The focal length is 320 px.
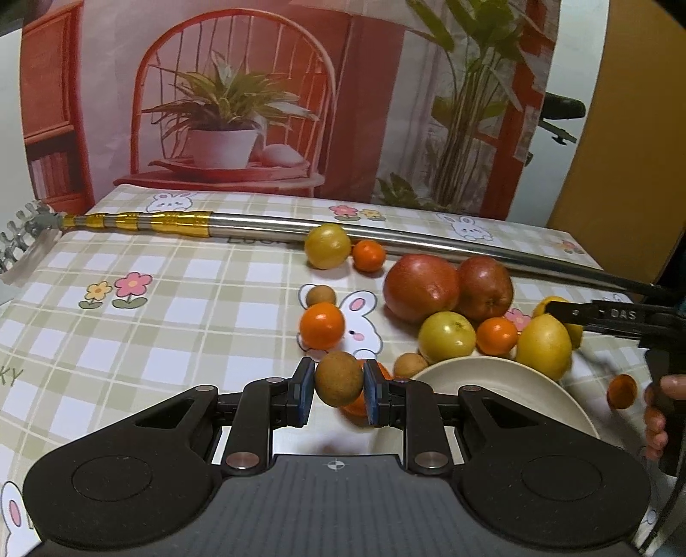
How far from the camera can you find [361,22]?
44.4cm

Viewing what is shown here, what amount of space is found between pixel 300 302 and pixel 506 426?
0.767 feet

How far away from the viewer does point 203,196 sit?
1.459 feet

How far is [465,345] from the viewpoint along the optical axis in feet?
0.768

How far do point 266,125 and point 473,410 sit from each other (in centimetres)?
62.4

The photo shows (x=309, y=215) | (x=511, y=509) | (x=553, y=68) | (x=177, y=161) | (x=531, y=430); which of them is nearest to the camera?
(x=511, y=509)

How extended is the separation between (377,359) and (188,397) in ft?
0.615

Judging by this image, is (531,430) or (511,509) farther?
(531,430)

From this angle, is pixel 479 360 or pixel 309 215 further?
pixel 309 215

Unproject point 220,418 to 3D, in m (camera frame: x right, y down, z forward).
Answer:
(-0.037, 0.041, 0.092)

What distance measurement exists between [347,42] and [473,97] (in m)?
0.298

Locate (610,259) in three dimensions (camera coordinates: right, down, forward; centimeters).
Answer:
(59.9, -6.8, 51.1)

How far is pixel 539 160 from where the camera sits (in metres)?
0.877

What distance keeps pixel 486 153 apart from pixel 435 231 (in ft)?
1.214

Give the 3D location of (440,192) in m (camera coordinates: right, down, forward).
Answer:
(0.246, -0.232, 0.711)

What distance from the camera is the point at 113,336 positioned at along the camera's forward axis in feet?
0.738

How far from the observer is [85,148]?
48.1cm

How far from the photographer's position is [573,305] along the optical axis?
22.2cm

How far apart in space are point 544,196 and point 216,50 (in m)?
1.137

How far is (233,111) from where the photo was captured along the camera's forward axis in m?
0.528

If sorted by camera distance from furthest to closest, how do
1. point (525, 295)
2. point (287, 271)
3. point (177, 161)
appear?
point (177, 161) > point (525, 295) > point (287, 271)

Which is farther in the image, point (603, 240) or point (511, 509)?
point (603, 240)

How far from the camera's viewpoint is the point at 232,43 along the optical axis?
0.437 m
